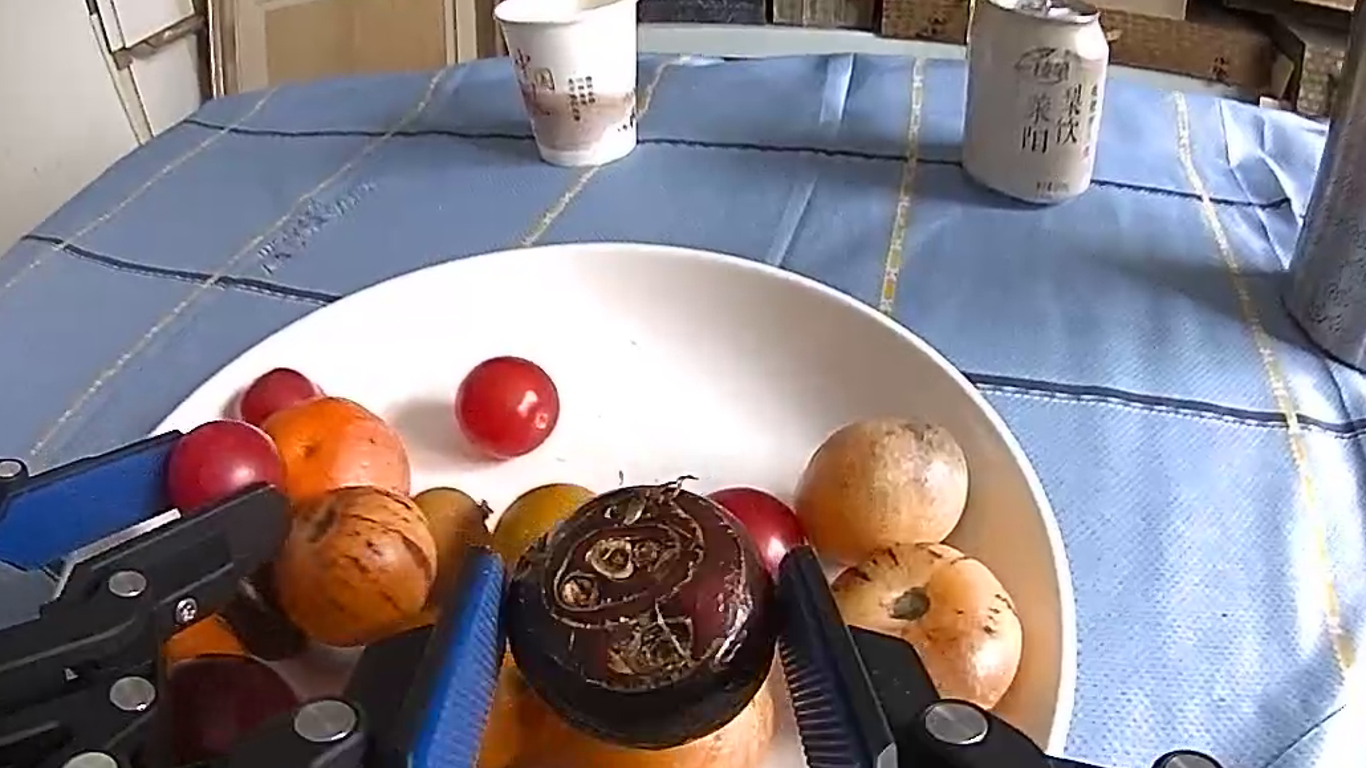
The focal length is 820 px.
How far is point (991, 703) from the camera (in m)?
0.14
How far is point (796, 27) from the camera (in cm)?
118.5
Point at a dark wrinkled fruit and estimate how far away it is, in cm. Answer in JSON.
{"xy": [642, 628], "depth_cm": 10.7}
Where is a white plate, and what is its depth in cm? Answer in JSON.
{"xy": [716, 370], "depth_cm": 25.7}
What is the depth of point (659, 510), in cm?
12.1
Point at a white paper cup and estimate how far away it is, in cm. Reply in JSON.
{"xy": [569, 35], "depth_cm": 36.2}
